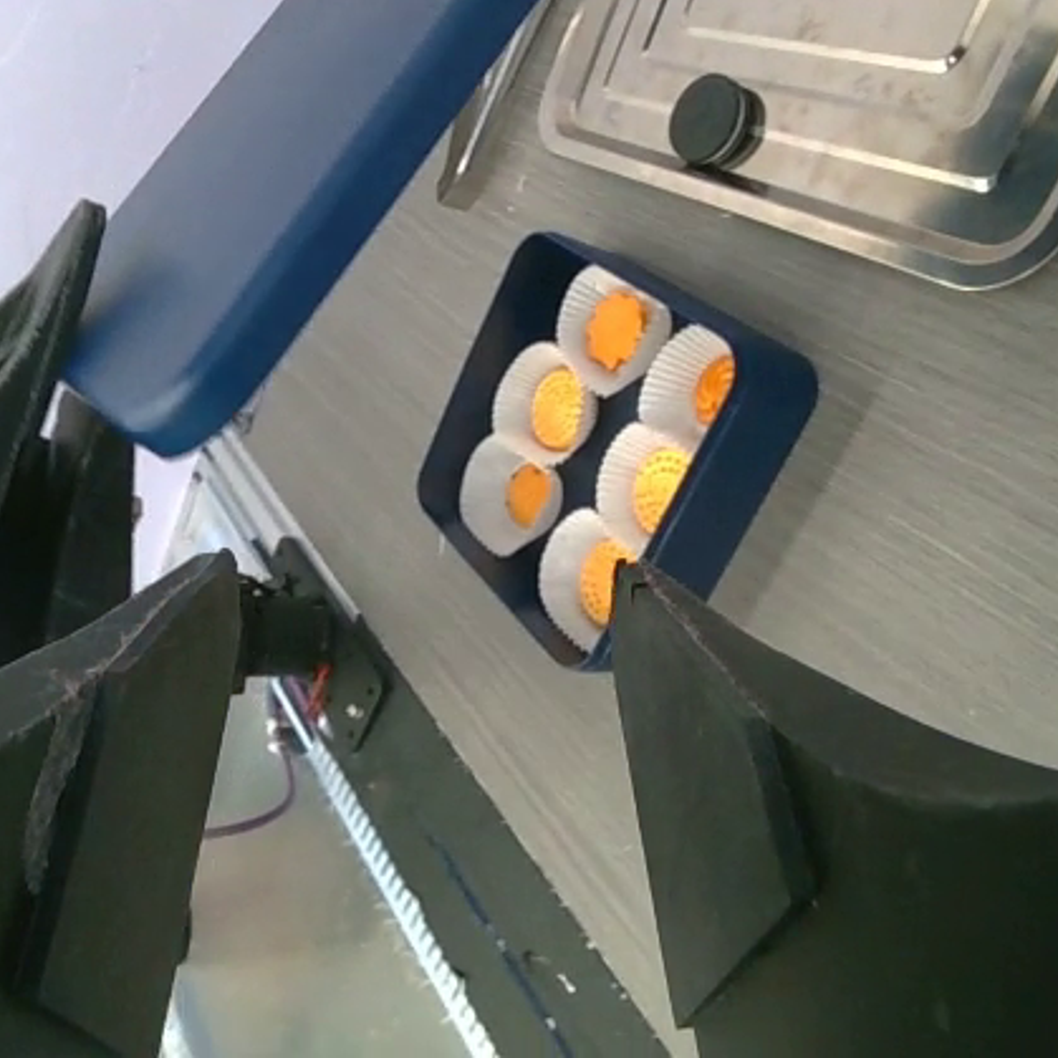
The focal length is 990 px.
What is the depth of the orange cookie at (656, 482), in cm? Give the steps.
True span ~ 4.3 cm
Endpoints: (637, 521), (673, 449)
Span in pixels = sqrt((673 - 637)**2 + (521 - 449)**2) = 80 px
Distance = focal length * true span / span in pixels = 990 * 4.3 / 80 = 53.2 cm
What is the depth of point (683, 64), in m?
0.55
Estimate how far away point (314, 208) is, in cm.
18.1
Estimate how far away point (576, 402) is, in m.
0.56
